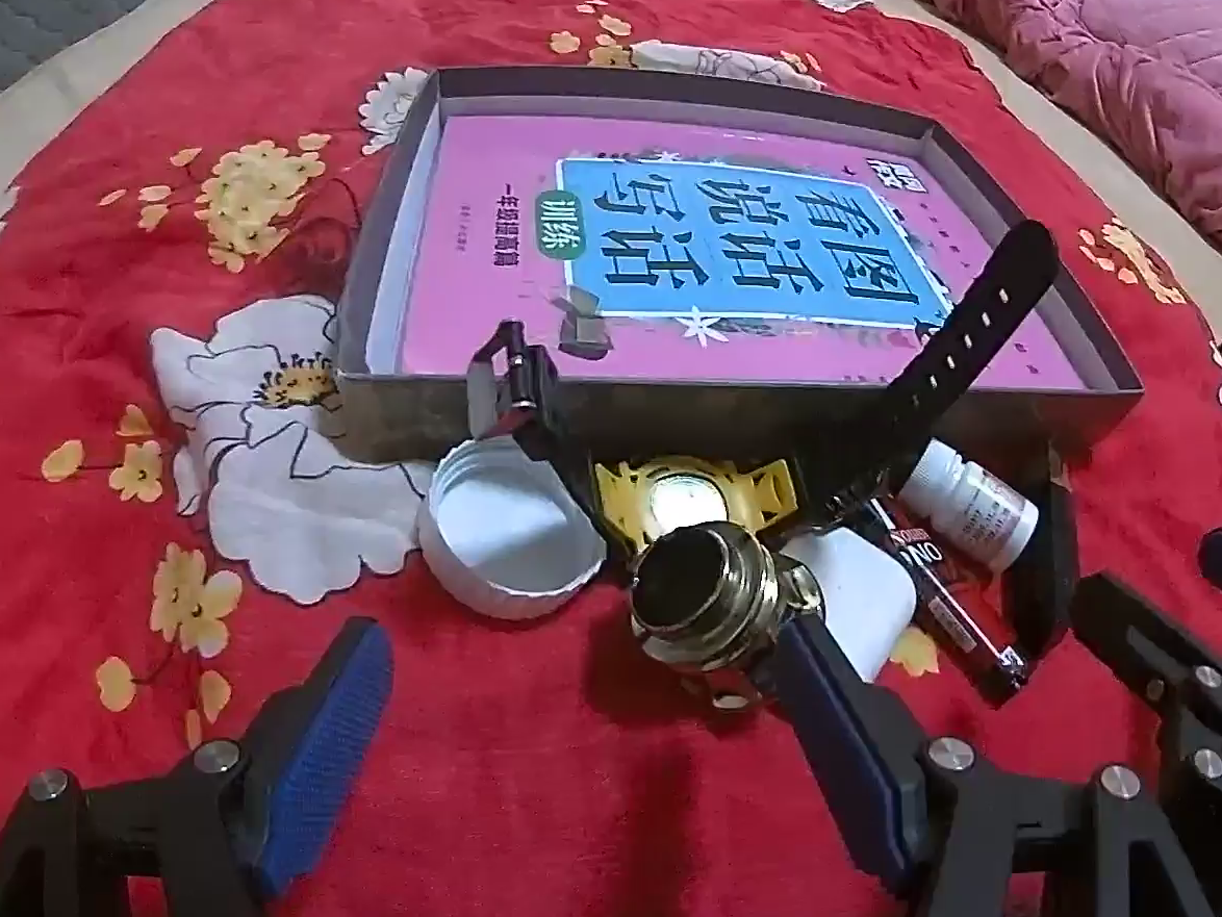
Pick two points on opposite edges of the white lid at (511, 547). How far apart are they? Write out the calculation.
Real size ≈ 5.1 cm
Edges: (447, 456), (555, 609)
Apparent size = sqrt((555 - 447)^2 + (609 - 456)^2) = 187 px
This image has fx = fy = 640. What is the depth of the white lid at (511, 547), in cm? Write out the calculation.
Depth = focal length * real size / apparent size = 640 * 5.1 / 187 = 17.5 cm
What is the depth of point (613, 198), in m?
0.27
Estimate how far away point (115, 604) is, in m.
0.15
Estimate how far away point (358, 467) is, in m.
0.17
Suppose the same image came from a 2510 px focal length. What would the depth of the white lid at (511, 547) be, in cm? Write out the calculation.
Depth = focal length * real size / apparent size = 2510 * 5.1 / 187 = 68.5 cm
